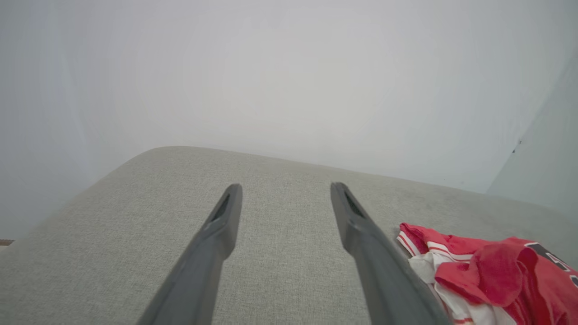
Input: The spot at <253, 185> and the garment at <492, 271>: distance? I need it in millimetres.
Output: 308 millimetres.
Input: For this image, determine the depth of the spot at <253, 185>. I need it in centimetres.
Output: 36.3 centimetres.
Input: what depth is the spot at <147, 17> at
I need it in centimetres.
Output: 47.3 centimetres.
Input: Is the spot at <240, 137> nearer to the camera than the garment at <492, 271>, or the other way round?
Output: The garment at <492, 271>.
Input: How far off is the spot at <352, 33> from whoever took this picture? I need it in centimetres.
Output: 50.8 centimetres.
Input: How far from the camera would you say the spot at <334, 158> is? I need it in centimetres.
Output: 66.7 centimetres.
